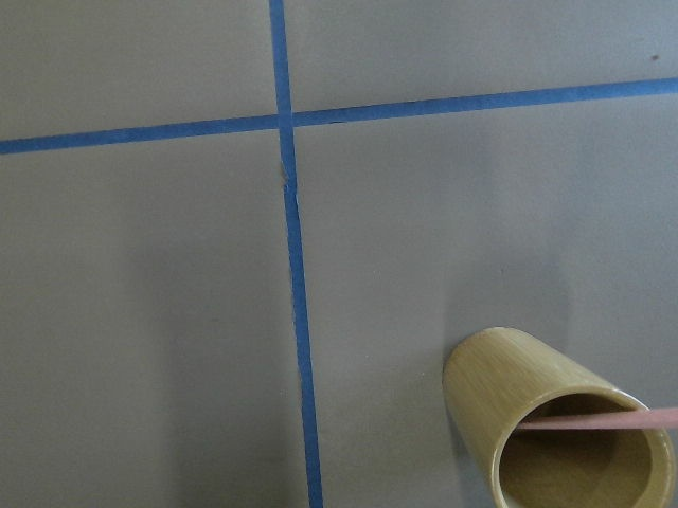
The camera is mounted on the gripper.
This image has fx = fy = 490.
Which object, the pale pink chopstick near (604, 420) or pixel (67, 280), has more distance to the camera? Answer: I'd go with pixel (67, 280).
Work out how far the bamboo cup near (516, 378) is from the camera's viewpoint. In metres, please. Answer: Roughly 0.25 m from the viewpoint.
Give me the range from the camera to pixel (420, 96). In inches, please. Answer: Estimated at 14 in.
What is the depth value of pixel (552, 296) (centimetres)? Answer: Roughly 35 cm from the viewpoint.
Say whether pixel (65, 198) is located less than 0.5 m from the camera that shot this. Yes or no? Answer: yes
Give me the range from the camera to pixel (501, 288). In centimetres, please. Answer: Approximately 35 cm.
